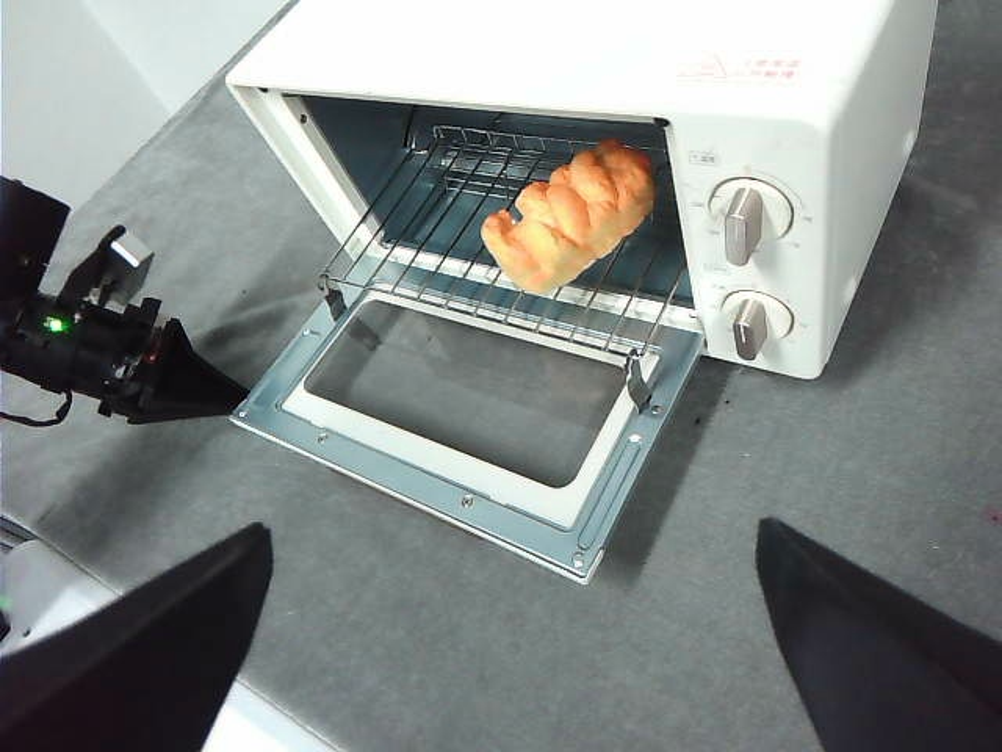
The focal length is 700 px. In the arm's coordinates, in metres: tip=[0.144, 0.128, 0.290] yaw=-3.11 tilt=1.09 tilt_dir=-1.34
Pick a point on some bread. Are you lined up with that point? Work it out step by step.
Bread: at (565, 213)
Where the gripper would land if lowered straight down: below the image
Offset right in the image ~ -0.023 m
Offset up in the image ~ 0.265 m
Image right, in the arm's axes = (cos(yaw), sin(yaw)) = (cos(-3.11), sin(-3.11)) = (-1.000, -0.032)
Image up, in the arm's axes = (-sin(yaw), cos(yaw)) = (0.032, -1.000)
Move = offset right * image right + offset up * image up = -0.023 * (-1.000, -0.032) + 0.265 * (0.032, -1.000) = (0.031, -0.264) m
Goal = tip + move = (0.144, 0.128) + (0.031, -0.264) = (0.175, -0.136) m
Length of the move = sqrt(0.031**2 + (-0.264)**2) = 0.266 m
Lined up (within 0.02 m)? 0.266 >= 0.02, so no
